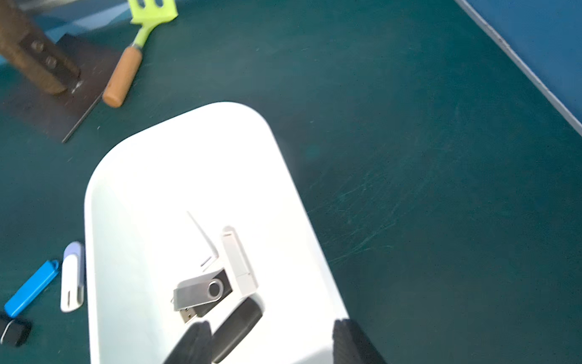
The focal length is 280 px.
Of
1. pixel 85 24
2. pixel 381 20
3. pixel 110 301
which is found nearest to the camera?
pixel 110 301

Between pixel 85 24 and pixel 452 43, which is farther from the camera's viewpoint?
pixel 85 24

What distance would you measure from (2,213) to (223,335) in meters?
0.308

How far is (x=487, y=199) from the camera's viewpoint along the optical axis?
279 mm

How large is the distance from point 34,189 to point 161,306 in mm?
226

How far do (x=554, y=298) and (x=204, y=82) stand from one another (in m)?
0.401

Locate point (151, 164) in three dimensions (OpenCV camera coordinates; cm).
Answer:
(-14.0, -1.7, 26.8)

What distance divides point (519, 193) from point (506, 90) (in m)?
0.113

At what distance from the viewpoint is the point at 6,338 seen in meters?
0.237

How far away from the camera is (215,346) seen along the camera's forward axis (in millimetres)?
230

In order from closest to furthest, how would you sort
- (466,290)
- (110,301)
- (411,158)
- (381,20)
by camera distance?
(110,301)
(466,290)
(411,158)
(381,20)

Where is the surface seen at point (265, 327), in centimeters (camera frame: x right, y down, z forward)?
(-2.4, 11.7, 24.1)

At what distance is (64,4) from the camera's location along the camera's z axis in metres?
0.395

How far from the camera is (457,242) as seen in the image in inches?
10.41

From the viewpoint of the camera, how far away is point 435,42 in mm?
364

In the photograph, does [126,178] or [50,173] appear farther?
[50,173]

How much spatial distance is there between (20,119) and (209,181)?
311 mm

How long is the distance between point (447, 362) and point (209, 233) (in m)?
0.221

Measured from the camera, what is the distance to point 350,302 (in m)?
0.247

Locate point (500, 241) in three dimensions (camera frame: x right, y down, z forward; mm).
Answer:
(178, 48, 263)

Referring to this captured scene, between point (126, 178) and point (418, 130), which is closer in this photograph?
point (126, 178)

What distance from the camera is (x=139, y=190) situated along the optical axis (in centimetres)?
27.6

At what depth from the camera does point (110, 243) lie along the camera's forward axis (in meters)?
0.232
